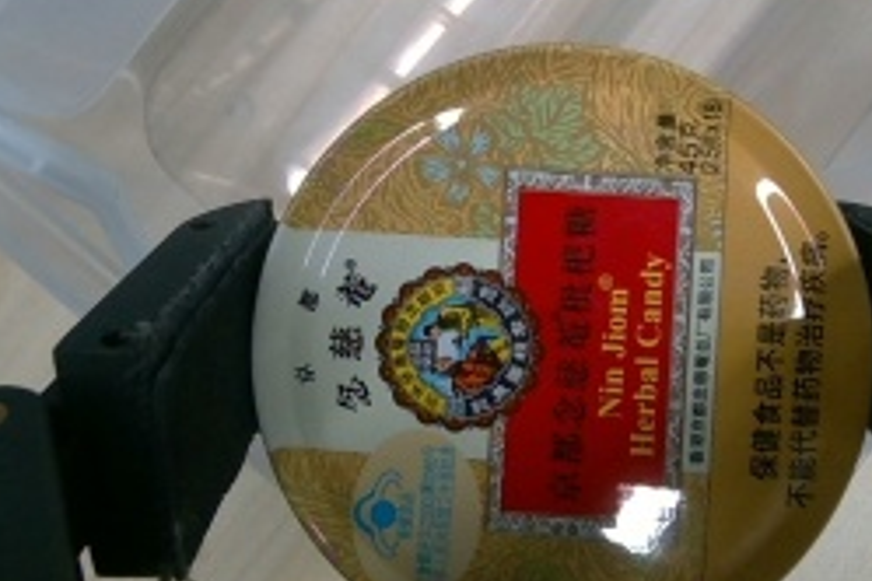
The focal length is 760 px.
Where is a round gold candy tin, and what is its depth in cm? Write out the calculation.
Location: (569, 341)
Edge pixels: (257, 330), (870, 330)
Apparent size = 870 - 257 = 613 px
Physical size ≈ 6.6 cm
Depth = focal length × physical size / apparent size = 760 × 6.6 / 613 = 8.2 cm
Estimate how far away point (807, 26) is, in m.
0.220
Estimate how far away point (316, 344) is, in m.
0.082
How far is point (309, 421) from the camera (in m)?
0.082
